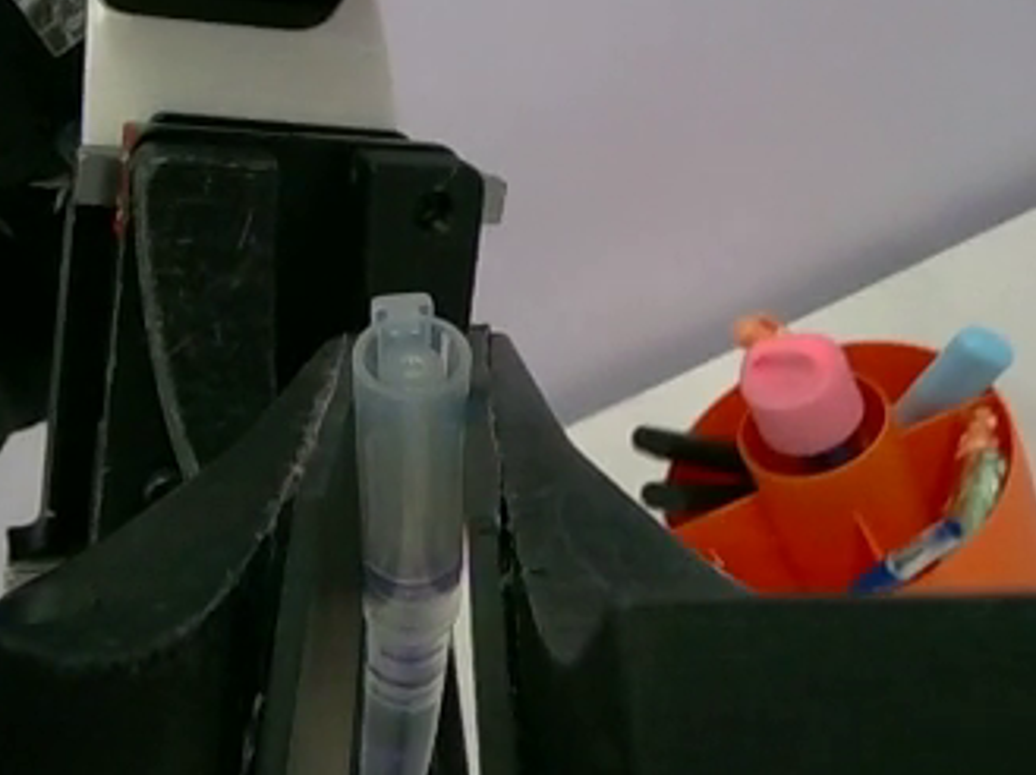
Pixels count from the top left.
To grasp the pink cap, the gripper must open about 41 millimeters.
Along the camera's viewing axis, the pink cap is 474 millimeters out.
